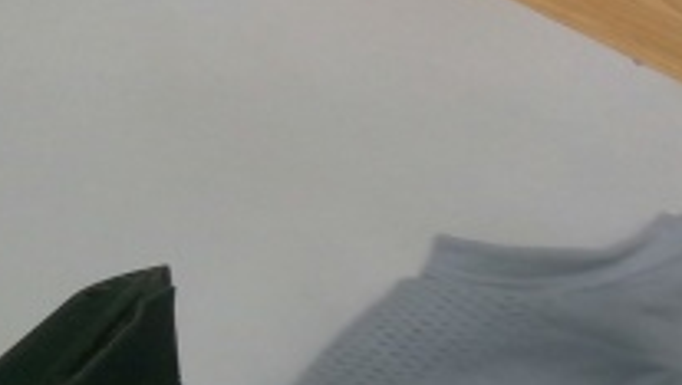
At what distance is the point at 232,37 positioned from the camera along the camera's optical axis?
373 mm

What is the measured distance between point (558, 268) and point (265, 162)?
0.132 m

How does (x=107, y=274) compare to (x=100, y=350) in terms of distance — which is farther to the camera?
(x=107, y=274)

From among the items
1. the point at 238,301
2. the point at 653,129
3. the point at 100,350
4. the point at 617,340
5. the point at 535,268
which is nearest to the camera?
the point at 100,350

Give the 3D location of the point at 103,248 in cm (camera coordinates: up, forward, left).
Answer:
(-2.3, 28.8, 9.3)

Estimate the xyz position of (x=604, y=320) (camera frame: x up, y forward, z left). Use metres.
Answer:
(-0.040, 0.217, -0.083)

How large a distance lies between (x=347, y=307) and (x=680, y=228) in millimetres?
116

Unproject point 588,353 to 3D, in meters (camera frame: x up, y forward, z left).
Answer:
(-0.049, 0.211, -0.076)

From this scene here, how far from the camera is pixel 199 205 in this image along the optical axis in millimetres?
297

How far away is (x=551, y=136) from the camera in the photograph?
0.966 ft

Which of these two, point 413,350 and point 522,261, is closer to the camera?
point 413,350

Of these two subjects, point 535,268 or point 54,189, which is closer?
point 535,268

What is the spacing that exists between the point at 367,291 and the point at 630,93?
5.82 inches

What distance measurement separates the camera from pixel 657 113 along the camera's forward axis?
296 millimetres

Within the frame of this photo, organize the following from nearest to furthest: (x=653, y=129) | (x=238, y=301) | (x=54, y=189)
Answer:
(x=238, y=301), (x=653, y=129), (x=54, y=189)

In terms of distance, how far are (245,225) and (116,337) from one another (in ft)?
0.684

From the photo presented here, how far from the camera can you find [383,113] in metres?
0.318

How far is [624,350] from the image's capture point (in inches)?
8.23

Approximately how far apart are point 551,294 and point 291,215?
0.352ft

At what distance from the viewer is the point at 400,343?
8.88 inches

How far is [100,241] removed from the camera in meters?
0.290

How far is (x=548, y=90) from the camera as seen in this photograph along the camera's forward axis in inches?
12.37

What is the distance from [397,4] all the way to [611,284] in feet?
0.662
